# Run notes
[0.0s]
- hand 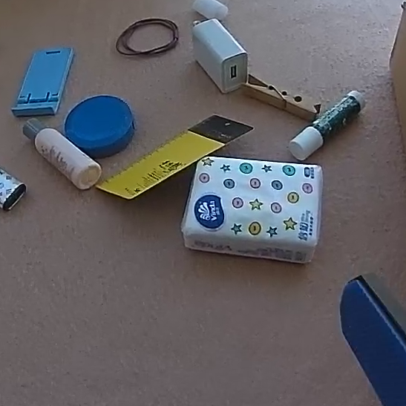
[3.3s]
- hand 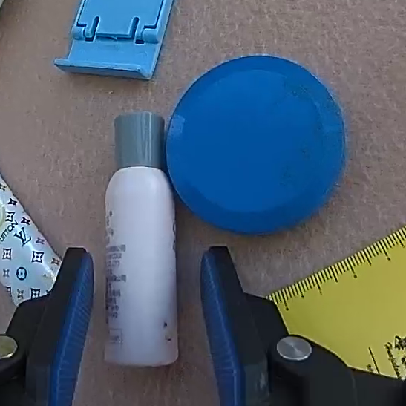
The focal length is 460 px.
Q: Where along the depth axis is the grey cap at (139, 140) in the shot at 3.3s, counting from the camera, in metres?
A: Roughly 0.131m from the viewpoint.
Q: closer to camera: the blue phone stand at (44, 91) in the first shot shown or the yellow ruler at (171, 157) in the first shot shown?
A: It's the yellow ruler.
